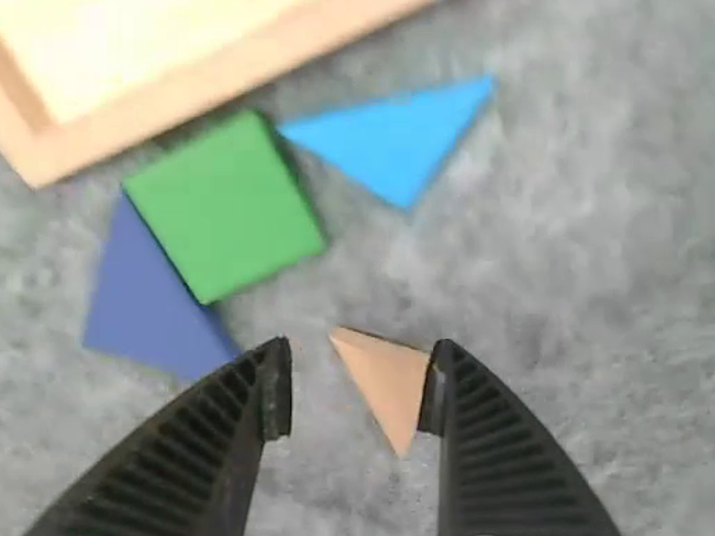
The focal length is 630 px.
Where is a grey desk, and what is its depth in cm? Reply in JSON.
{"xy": [628, 247], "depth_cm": 17.0}
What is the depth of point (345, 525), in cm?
21.9
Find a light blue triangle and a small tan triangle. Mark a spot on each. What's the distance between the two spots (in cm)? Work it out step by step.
Light blue triangle: at (399, 143), depth ≈ 14.8 cm
Small tan triangle: at (385, 375), depth ≈ 17.6 cm
Gap in the image plane ≈ 6.0 cm
Depth gap = 17.6 − 14.8 = 2.8 cm
Straight-line distance = √(gap in the image plane² + depth gap²) = √(6.0² + 2.8²) = 6.6 cm
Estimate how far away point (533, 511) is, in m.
0.085
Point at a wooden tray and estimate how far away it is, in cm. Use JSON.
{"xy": [295, 39], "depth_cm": 13.7}
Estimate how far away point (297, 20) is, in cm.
13.5
